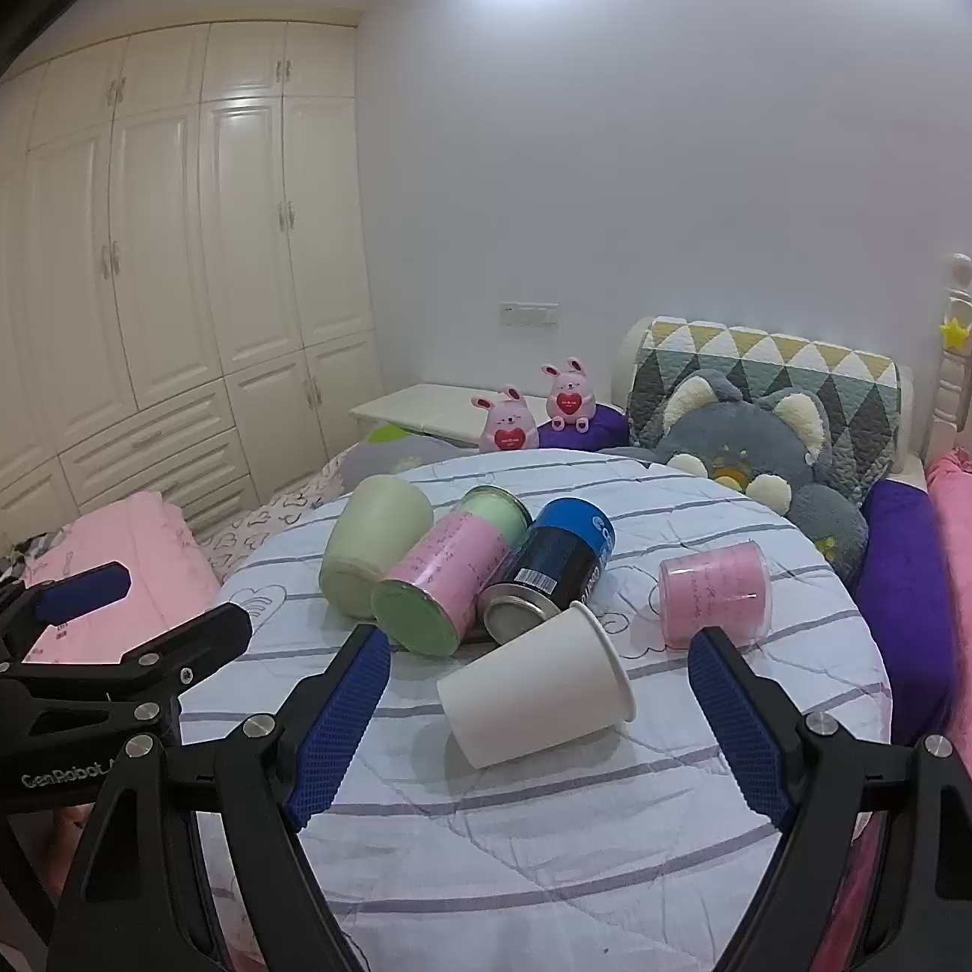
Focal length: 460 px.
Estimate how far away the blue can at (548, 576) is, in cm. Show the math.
Real span ~ 5.6 cm
Opposite edges: (513, 549), (582, 601)
Span in pixels = sqrt((582 - 513)**2 + (601 - 549)**2) = 86 px
Distance = focal length * real span / span in pixels = 460 * 5.6 / 86 = 30.0 cm
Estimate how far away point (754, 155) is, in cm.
79.3
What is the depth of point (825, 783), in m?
0.055
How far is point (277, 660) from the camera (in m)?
0.287
